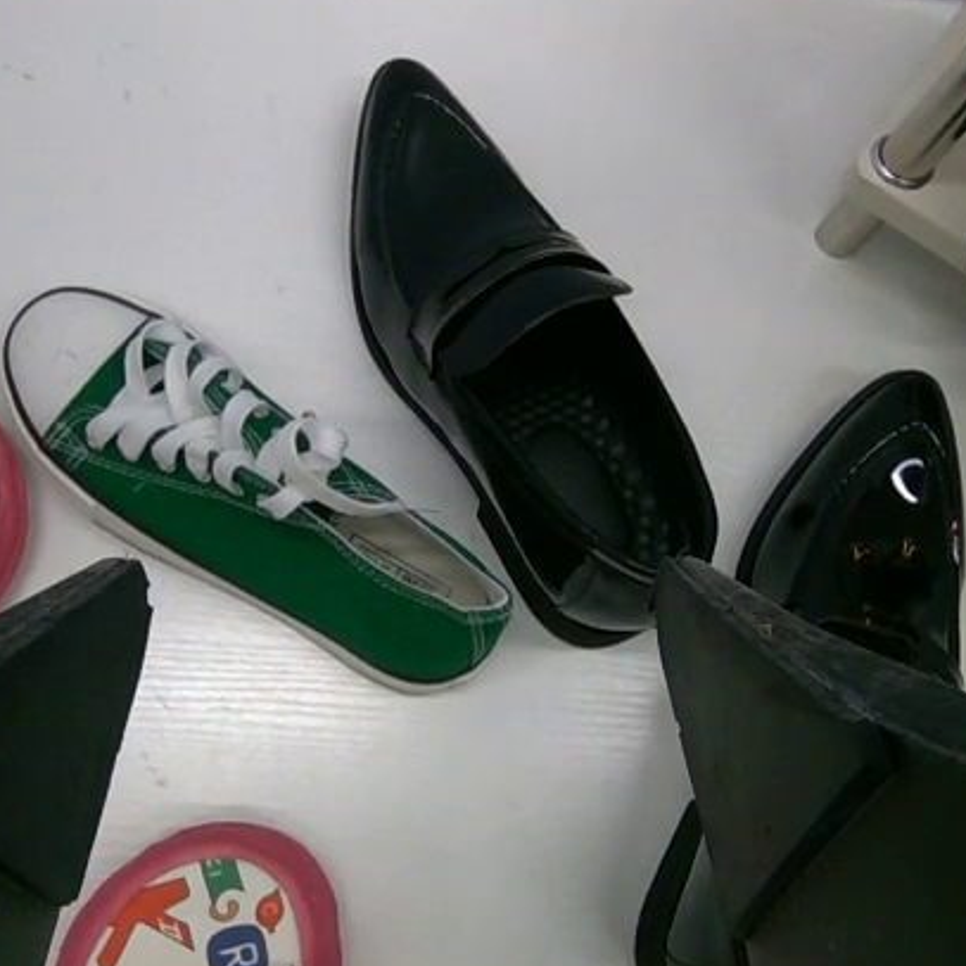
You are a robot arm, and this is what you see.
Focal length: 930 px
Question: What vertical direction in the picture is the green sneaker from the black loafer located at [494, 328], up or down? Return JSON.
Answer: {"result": "down"}

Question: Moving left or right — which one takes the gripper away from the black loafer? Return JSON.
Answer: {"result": "left"}

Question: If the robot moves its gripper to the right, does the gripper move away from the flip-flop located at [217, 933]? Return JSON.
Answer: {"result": true}

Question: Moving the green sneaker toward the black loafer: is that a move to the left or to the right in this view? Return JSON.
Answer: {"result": "right"}

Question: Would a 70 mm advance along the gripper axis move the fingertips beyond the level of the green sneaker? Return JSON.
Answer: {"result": false}

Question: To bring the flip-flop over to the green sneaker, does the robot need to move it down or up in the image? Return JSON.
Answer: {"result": "up"}

